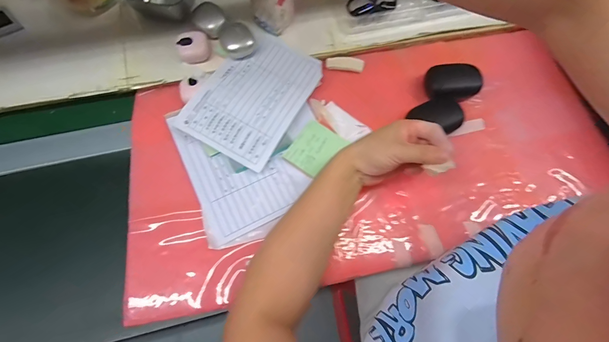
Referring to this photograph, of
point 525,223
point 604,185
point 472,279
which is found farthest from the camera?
point 604,185

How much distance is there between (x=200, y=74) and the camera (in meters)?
0.44

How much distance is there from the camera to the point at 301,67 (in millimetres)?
454

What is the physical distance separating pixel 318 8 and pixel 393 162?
33.5cm

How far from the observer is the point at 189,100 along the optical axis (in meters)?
0.42

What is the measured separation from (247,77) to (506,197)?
1.374 ft

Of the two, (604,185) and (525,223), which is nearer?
(525,223)

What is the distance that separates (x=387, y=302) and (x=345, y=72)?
13.72 inches

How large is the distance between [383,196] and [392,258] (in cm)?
8.9

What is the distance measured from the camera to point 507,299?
0.298 feet

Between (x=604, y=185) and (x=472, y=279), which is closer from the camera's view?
(x=472, y=279)

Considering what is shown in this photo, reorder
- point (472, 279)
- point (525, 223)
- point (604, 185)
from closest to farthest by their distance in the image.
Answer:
point (472, 279) → point (525, 223) → point (604, 185)

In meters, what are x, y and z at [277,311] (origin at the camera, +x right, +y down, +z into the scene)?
(-0.028, 0.145, 0.293)

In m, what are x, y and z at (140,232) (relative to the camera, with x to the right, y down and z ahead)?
(-0.210, 0.079, 0.367)

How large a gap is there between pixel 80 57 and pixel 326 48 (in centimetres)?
40.3

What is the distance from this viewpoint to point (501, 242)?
25.6cm

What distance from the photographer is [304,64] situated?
1.502ft

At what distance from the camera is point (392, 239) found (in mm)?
379

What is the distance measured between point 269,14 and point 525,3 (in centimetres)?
32.2

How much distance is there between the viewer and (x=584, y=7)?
23.2 cm

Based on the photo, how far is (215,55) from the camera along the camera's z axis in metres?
0.46

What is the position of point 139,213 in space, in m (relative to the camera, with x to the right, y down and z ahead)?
(-0.219, 0.057, 0.379)
